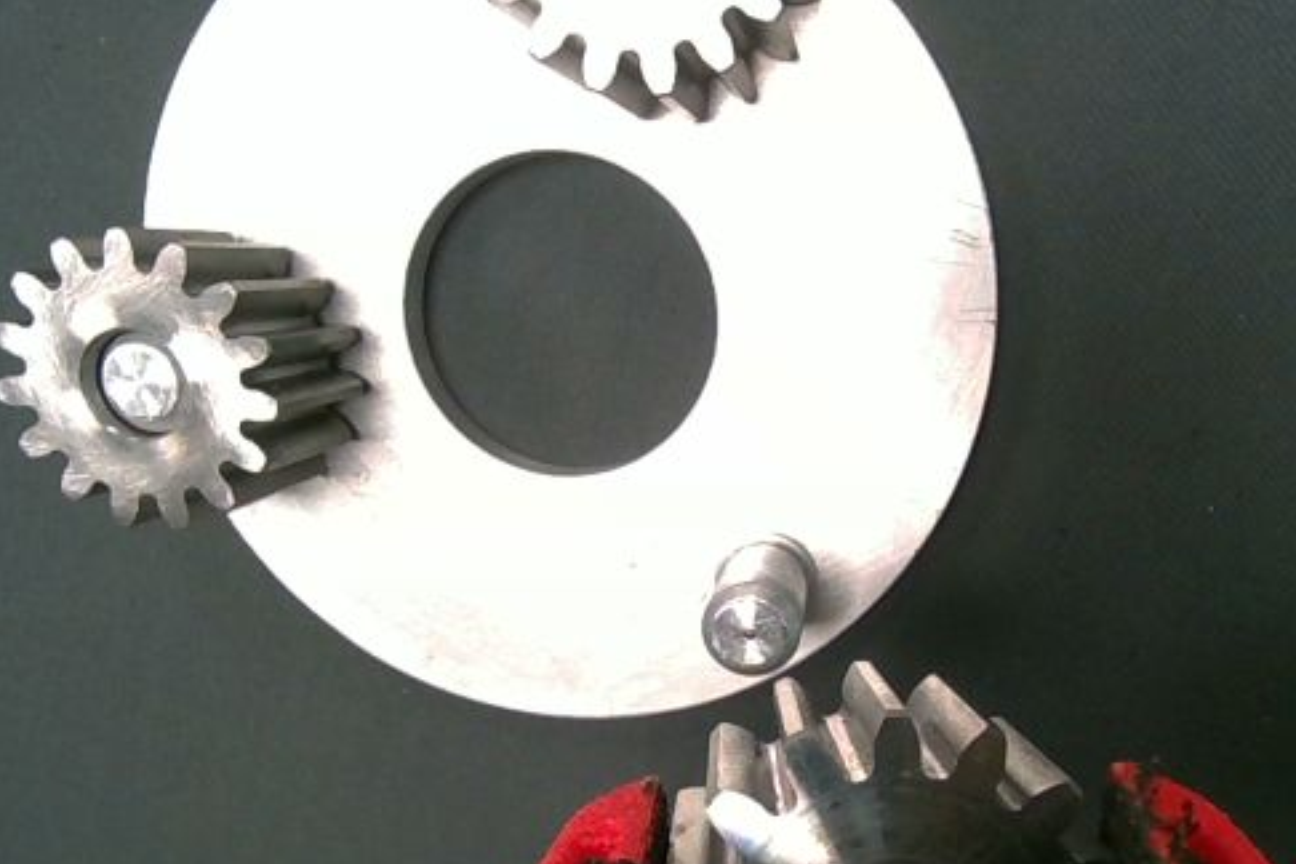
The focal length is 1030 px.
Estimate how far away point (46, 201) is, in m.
0.168
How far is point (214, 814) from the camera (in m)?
0.194
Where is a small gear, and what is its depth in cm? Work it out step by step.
Position in the image: (180, 374)
Edges: (167, 520), (186, 236)
Size in pixels = √((186 - 167)² + (520 - 236)²) = 285 px
Actual size ≈ 4.0 cm
Depth = focal length · actual size / size in pixels = 1030 · 4.0 / 285 = 14.5 cm
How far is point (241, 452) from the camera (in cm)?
14.2
